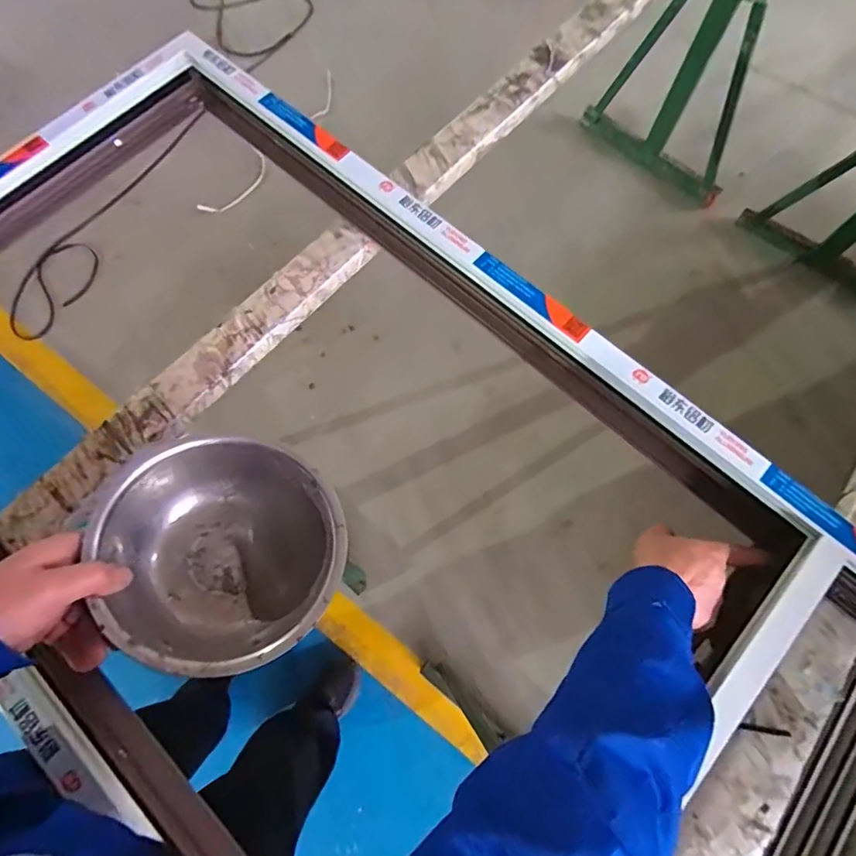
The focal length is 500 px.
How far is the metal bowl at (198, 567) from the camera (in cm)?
45.4
